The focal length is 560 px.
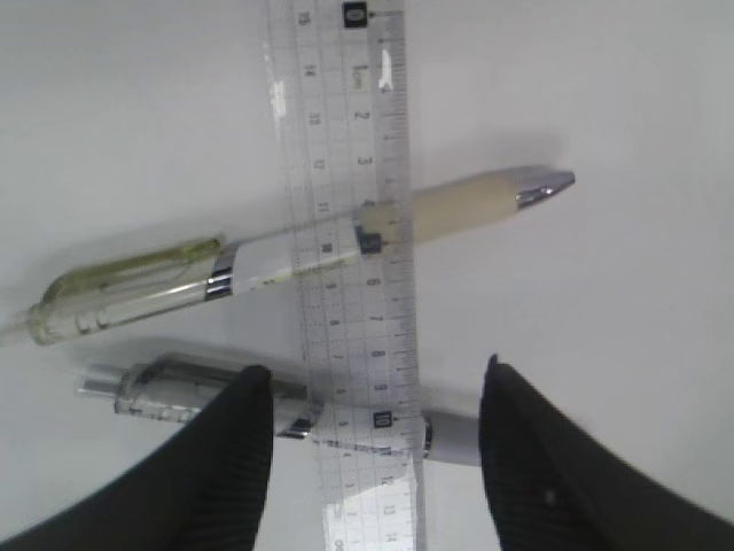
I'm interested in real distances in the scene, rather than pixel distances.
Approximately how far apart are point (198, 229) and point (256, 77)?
39 millimetres

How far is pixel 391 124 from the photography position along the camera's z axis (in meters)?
0.13

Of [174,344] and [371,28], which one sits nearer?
[371,28]

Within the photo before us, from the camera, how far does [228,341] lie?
0.15 meters

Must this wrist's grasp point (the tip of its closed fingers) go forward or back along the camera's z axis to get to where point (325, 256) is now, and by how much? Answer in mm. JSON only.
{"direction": "forward", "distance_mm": 20}

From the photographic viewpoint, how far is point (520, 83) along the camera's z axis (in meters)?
0.13

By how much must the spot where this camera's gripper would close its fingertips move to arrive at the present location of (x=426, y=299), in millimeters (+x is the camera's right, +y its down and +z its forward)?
(13, -20, 30)

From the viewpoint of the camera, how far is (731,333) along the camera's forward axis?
0.529ft

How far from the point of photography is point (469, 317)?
154 millimetres

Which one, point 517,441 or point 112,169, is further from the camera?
point 112,169

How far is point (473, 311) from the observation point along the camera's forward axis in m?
0.15

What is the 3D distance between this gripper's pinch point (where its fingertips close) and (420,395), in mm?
43

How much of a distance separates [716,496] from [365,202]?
15.1cm

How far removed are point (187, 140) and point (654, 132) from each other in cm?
11.3

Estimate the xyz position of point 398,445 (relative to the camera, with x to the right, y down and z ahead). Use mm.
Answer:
(9, 54, 161)

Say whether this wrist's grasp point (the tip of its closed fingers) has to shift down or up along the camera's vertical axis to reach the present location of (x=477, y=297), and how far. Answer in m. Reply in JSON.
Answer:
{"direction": "up", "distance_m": 0.021}

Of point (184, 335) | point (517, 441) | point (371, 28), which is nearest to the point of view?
point (517, 441)

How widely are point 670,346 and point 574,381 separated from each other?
0.093ft

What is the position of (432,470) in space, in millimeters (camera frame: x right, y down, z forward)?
(20, 64, 170)

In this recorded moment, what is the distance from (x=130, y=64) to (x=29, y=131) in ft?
0.09

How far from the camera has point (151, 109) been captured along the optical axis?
130mm

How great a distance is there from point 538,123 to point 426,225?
3.6 cm

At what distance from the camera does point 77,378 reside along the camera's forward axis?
0.15 m

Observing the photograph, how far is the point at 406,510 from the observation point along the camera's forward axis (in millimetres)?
169

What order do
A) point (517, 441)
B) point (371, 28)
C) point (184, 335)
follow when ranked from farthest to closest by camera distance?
point (184, 335) → point (371, 28) → point (517, 441)

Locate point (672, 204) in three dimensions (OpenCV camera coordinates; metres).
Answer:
(0.078, -0.013, 0.146)
